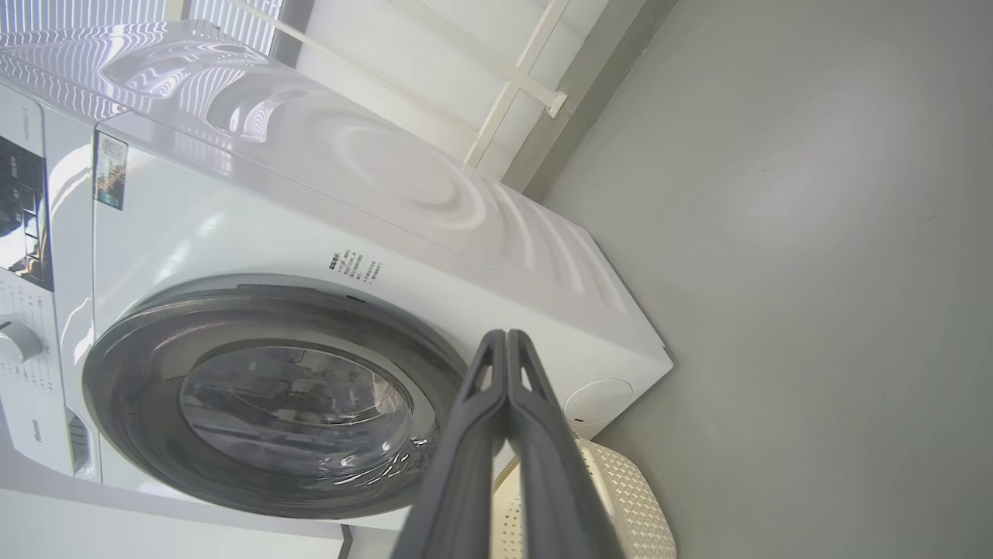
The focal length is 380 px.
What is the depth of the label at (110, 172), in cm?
33.5
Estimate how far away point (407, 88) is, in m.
1.236
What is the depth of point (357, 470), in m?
0.639
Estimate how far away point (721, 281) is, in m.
0.571
